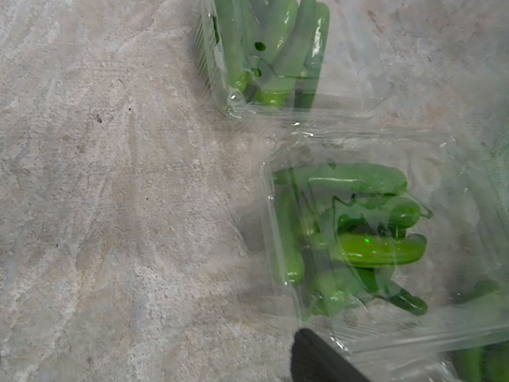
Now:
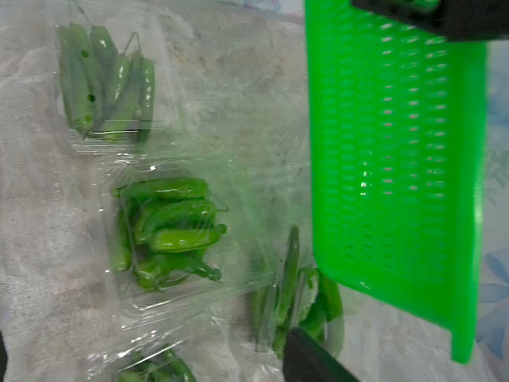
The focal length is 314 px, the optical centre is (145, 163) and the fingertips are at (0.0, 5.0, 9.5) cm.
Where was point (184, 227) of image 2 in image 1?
[373, 233]
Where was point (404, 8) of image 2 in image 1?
out of view
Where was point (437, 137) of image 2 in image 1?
out of view
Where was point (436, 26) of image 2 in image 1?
out of view
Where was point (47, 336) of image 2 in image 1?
[188, 350]
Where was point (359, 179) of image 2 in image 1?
out of view
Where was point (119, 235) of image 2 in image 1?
[288, 233]
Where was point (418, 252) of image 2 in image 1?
out of view
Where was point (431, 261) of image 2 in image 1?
out of view
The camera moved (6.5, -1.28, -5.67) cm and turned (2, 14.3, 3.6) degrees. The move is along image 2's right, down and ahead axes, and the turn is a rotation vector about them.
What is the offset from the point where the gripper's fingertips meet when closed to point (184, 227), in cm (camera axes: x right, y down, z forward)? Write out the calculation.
In image 1: (373, 233)
Lens distortion: small
Corrected for the turn = (373, 233) rotated by (-2, -14.3, -3.6) degrees = (275, 224)
Disparity in x = 275 − 184 = 91 px
Pixels from centre = 275 − 145 = 130 px
Depth = (focal length × move right − pixels from centre × move ahead) / disparity = (314 × 6.5 − 130 × (-5.67)) / 91 = (2041 − (-737.1)) / 91 = 2778.1 / 91 = 30.5 cm
Right of the camera ≈ 3.8 cm
Down from the camera ≈ 5.9 cm
From the fingertips = (right, down, depth) − fingertips = (3.8, 5.9, 30.5) − (0.0, 5.0, 9.5) = (3.8, 0.9, 21.0) cm
Between the fingers? no
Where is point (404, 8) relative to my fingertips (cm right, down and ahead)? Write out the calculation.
In image 1: out of view, so can't triangulate
Depth by eye ≈ 18.4 cm
Right of the camera ≈ 15.2 cm
Down from the camera ≈ -8.5 cm
From the fingertips = (right, down, depth) − fingertips = (15.2, -8.5, 18.4) − (0.0, 5.0, 9.5) = (15.2, -13.5, 8.9) cm
Between the fingers? no
